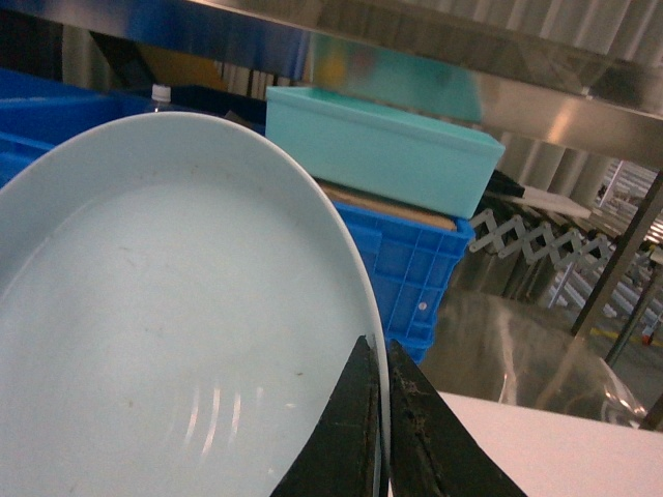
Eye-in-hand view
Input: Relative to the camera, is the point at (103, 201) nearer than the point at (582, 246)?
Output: Yes
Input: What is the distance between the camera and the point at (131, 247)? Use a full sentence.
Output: As far as I can tell, the point at (131, 247) is 141 millimeters from the camera.
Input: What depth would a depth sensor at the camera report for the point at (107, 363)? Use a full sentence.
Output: The point at (107, 363) appears at a camera distance of 132 millimeters.
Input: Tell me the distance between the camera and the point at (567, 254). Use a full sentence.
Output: The distance from the camera to the point at (567, 254) is 1507 millimeters.
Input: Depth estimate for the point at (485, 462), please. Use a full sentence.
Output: The estimated depth of the point at (485, 462) from the camera is 65 millimeters.
